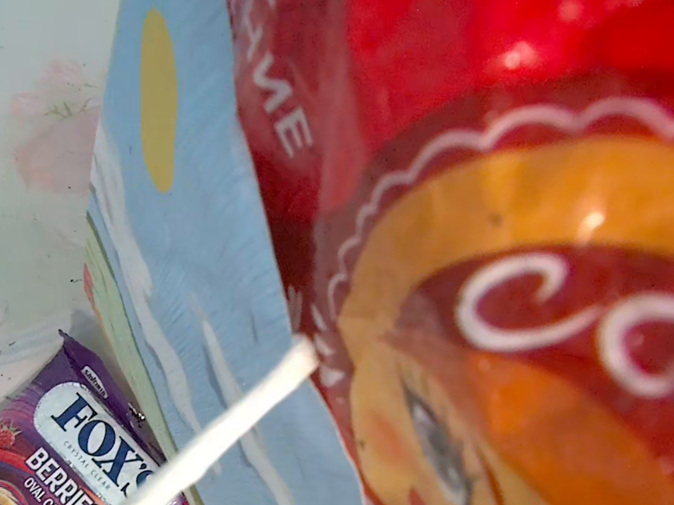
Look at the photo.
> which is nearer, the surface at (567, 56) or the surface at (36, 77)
the surface at (567, 56)
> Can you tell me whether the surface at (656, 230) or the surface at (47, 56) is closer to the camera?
the surface at (656, 230)
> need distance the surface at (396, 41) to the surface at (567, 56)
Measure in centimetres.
around 1.8 cm
